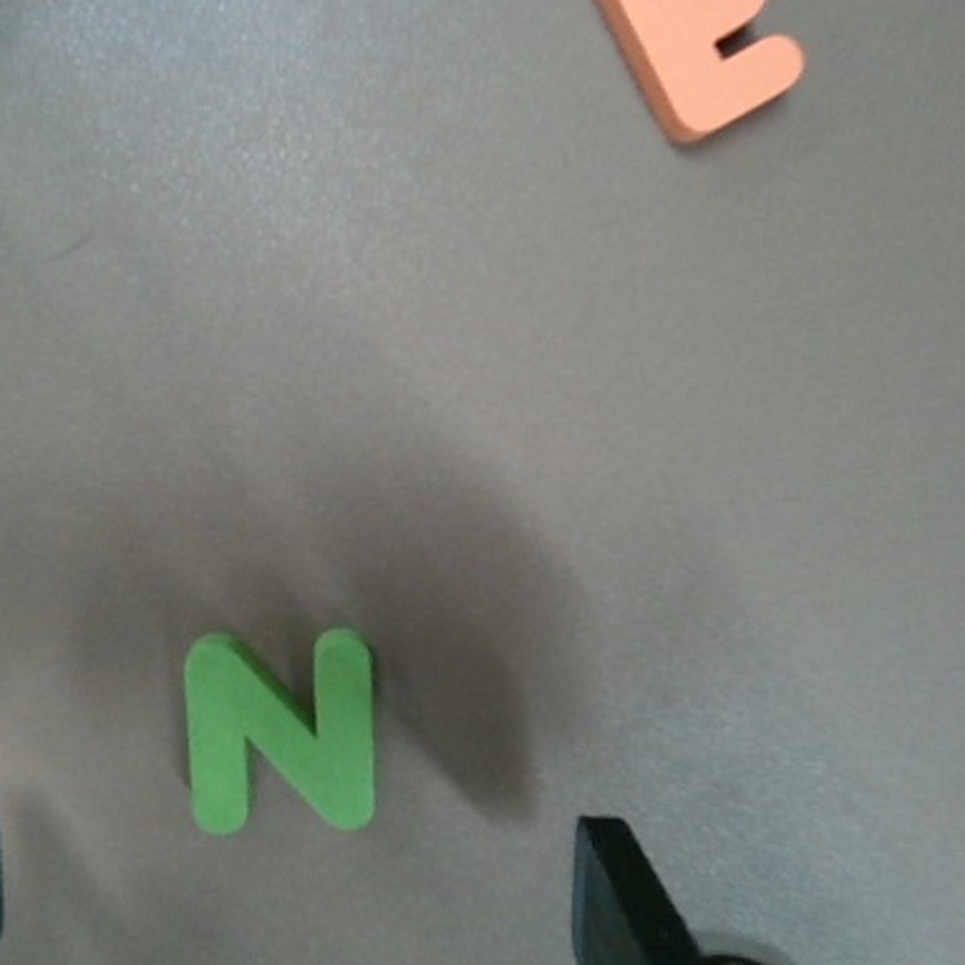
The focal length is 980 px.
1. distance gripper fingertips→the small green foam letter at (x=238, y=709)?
1.2 in
